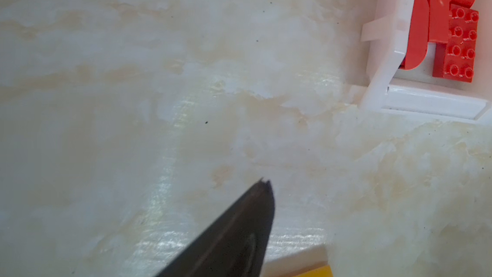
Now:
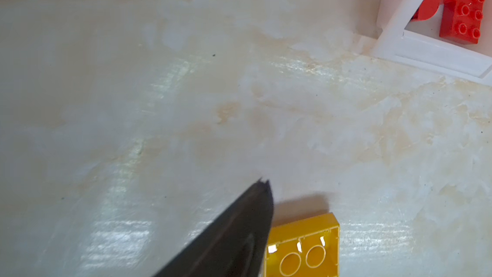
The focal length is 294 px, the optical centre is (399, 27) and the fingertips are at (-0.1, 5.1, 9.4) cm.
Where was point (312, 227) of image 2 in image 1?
out of view
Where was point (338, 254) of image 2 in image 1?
out of view
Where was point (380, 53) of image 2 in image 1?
[369, 106]
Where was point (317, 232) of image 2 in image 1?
out of view
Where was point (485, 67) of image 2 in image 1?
[478, 110]
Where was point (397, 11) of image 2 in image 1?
[381, 67]
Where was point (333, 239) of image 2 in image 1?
out of view
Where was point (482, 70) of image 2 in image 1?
[475, 112]
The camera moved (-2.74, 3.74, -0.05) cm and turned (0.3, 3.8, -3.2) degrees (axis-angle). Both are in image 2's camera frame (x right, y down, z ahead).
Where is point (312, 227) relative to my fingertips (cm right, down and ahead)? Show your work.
In image 1: out of view, so can't triangulate
Estimated depth: about 20.1 cm
Right of the camera: about -6.0 cm
Down from the camera: about 12.8 cm
From the fingertips = (right, down, depth) - fingertips = (-6.0, 12.8, 20.1) - (-0.1, 5.1, 9.4) = (-5.9, 7.7, 10.7) cm
Between the fingers? no
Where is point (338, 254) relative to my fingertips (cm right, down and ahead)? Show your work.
In image 1: out of view, so can't triangulate
Estimated depth: about 20.1 cm
Right of the camera: about -4.2 cm
Down from the camera: about 14.5 cm
From the fingertips = (right, down, depth) - fingertips = (-4.2, 14.5, 20.1) - (-0.1, 5.1, 9.4) = (-4.1, 9.4, 10.7) cm
Between the fingers? no
